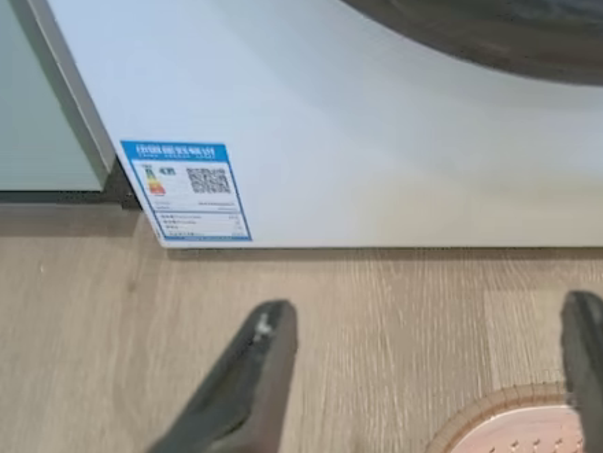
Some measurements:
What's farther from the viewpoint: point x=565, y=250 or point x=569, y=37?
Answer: point x=565, y=250
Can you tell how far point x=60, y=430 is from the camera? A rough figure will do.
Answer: around 52 cm
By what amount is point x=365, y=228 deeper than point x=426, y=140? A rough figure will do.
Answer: around 9 cm
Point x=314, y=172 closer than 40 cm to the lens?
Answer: no
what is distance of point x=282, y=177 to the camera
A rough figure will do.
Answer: around 48 cm
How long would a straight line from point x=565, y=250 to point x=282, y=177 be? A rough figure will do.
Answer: around 25 cm
